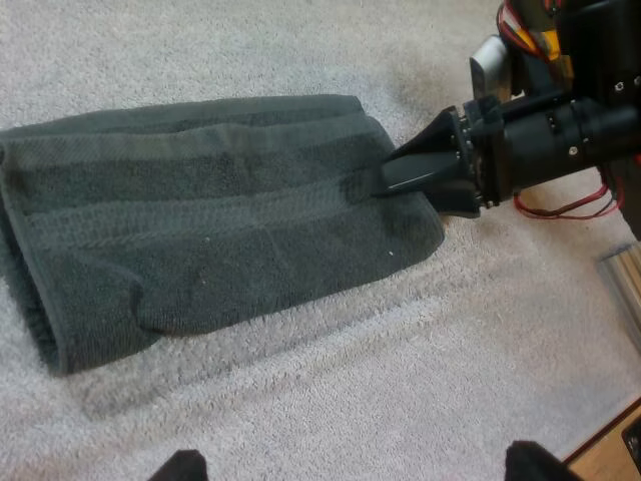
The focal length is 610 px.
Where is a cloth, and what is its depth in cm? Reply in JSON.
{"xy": [194, 217], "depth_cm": 31.0}
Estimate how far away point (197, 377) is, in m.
0.284
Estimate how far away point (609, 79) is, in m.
0.294
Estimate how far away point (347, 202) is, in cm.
36.7
